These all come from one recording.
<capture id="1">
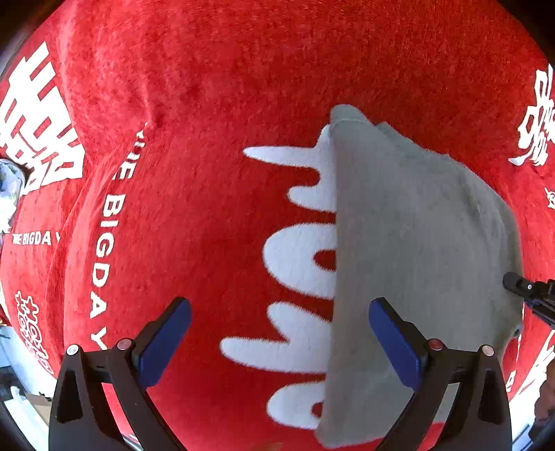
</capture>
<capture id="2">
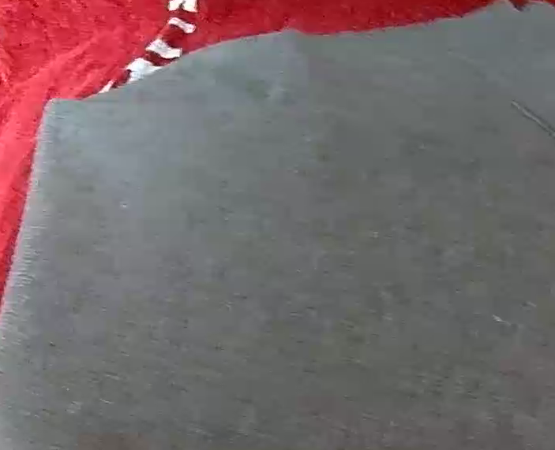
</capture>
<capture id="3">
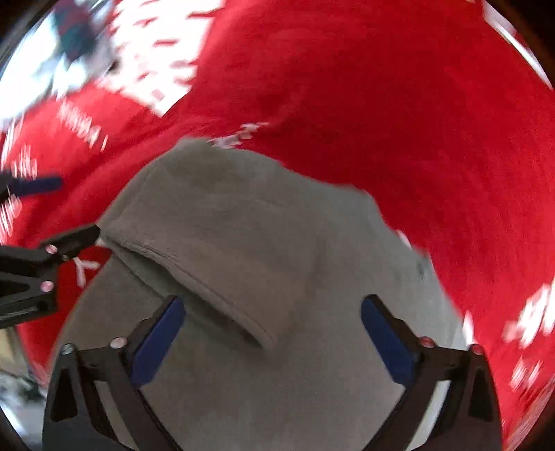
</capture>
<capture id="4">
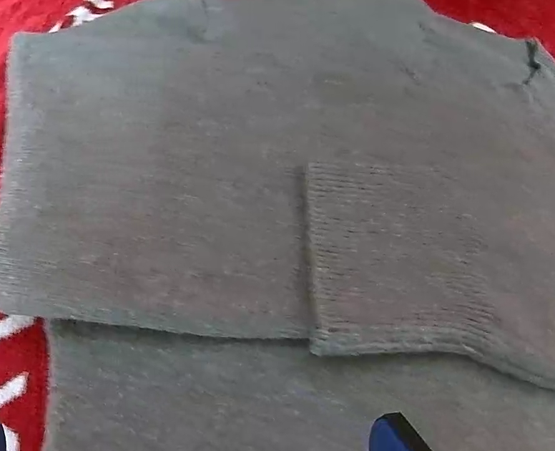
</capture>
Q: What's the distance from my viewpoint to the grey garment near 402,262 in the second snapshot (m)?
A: 0.149 metres
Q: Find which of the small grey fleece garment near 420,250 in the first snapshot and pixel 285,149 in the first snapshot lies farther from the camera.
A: pixel 285,149 in the first snapshot
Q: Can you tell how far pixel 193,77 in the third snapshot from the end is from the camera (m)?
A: 0.205 metres
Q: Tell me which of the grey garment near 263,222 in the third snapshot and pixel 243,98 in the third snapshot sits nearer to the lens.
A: the grey garment near 263,222 in the third snapshot
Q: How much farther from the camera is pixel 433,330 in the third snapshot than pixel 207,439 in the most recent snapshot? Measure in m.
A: 0.031 metres
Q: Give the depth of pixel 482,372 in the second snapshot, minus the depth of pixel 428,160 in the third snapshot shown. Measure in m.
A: -0.024 metres
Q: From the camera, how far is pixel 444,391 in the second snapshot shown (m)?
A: 0.128 metres
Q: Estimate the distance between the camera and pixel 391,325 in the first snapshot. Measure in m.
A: 0.081 metres
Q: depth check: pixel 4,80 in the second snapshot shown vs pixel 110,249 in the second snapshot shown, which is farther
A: pixel 4,80 in the second snapshot shown
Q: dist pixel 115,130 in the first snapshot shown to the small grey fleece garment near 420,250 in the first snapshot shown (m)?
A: 0.385 metres
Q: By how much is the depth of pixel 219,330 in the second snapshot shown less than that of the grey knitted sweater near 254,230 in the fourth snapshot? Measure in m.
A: 0.031 metres
